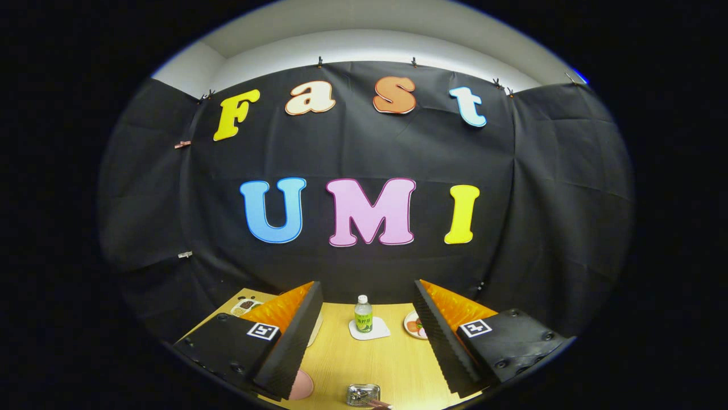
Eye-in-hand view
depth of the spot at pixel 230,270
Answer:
31.1in.
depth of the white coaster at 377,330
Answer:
21.7in.
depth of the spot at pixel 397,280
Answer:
29.5in.
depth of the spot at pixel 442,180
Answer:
26.8in.
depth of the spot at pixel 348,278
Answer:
29.7in.
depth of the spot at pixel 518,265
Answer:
25.0in.
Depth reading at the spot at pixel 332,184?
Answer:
26.9in.
